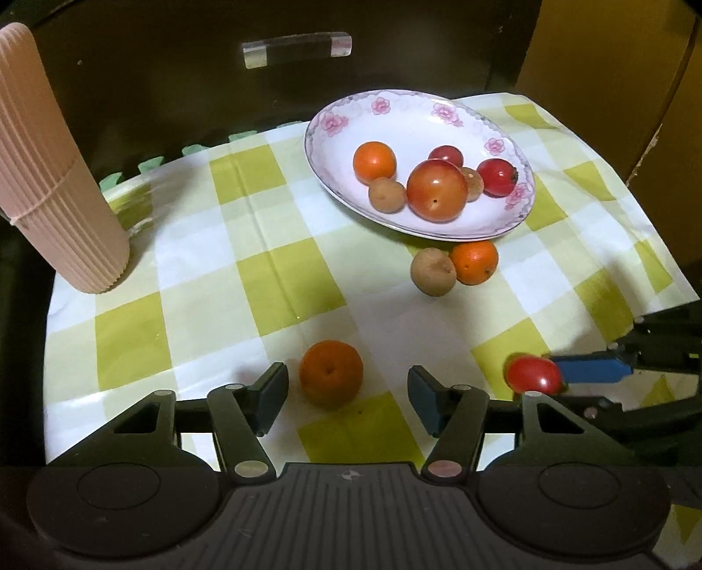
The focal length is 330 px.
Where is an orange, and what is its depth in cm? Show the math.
Pixel: (331, 373)
Endpoints: (331, 340), (331, 409)
Span in the image = 409 - 340 = 69 px
True span ≈ 3.6 cm
Depth = focal length × true span / span in the image = 330 × 3.6 / 69 = 17.2 cm
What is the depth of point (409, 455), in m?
0.161
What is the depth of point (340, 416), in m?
0.170
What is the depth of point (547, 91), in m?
0.653
